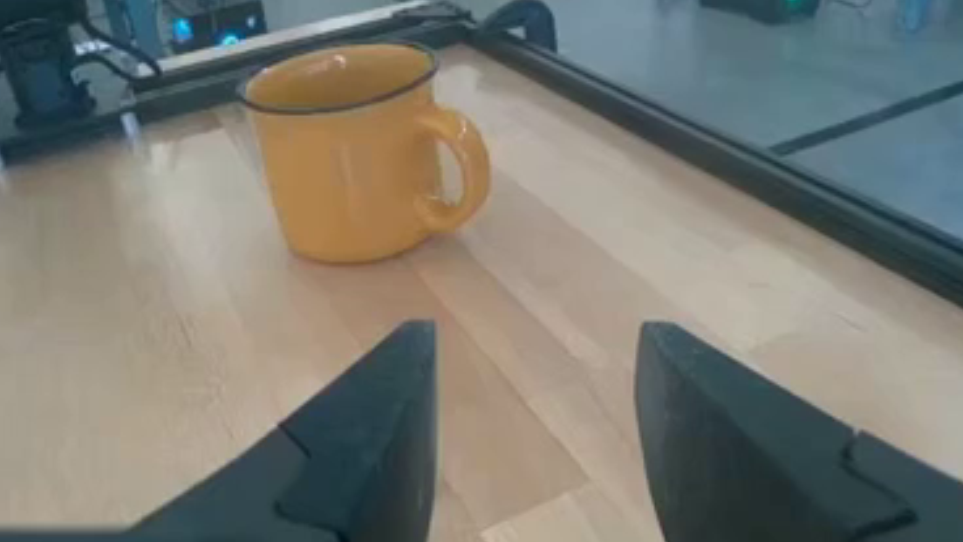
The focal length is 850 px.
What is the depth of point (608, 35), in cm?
376.1
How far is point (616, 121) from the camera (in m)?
0.598
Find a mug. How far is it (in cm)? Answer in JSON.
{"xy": [354, 124], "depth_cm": 42.3}
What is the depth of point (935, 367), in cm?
34.0
